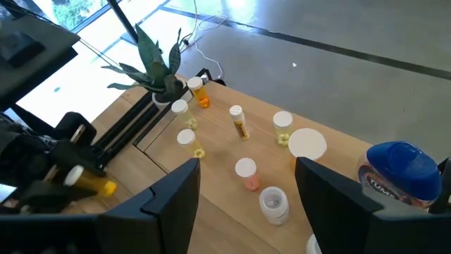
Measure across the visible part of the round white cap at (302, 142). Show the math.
Real size ~ 4.4 cm
Edges: (289, 140), (326, 146)
Size in the image = sqrt((326 - 289)**2 + (146 - 140)**2) = 37 px
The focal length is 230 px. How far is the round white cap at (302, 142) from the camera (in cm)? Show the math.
Distance from the camera = focal length * real size / size in the image = 230 * 4.4 / 37 = 27.4 cm
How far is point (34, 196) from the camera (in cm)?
29.2
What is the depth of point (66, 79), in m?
2.446
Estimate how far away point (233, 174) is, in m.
0.351
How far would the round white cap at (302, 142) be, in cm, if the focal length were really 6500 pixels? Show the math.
Distance from the camera = focal length * real size / size in the image = 6500 * 4.4 / 37 = 773.0 cm
